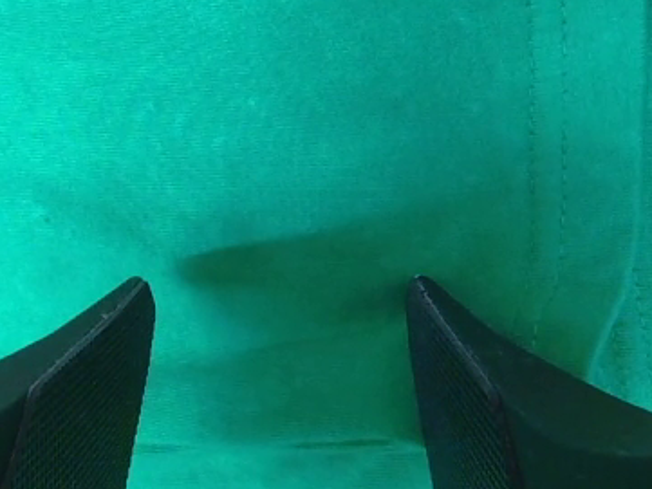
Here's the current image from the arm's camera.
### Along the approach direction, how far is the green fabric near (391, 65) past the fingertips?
Looks like 1.2 inches.

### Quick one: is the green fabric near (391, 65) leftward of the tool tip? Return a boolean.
false

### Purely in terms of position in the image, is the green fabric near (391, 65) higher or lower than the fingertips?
In the image, the green fabric near (391, 65) appears higher than the fingertips.

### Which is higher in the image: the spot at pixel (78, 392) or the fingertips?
In the image, the fingertips appear higher than the spot at pixel (78, 392).

